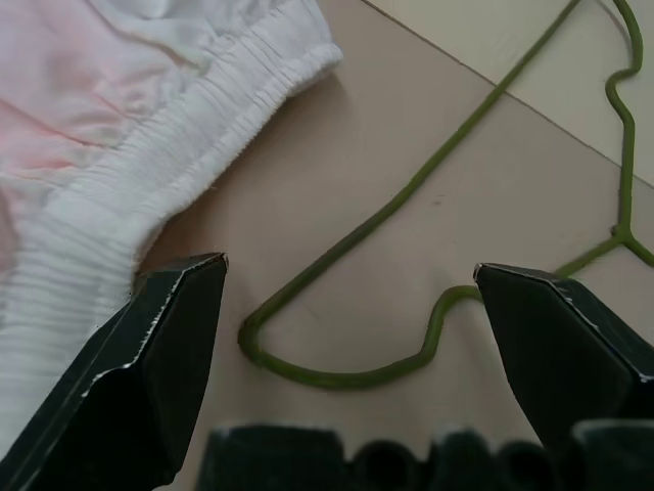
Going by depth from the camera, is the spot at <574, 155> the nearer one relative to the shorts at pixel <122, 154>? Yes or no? no
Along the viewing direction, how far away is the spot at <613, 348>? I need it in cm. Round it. Approximately 6 centimeters.
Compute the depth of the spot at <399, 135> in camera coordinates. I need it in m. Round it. That's 0.15 meters.
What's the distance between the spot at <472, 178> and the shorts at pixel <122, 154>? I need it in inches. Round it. It comes to 5 inches.
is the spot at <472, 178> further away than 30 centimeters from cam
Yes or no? no
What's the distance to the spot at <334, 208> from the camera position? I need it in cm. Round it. Its depth is about 13 centimeters.
